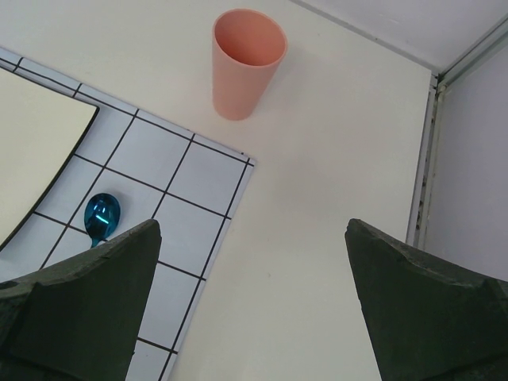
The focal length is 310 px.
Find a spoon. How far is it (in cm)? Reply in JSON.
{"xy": [103, 206], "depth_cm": 34.8}
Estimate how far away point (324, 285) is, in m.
0.403
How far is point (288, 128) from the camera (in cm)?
47.5
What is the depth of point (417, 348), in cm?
8.5
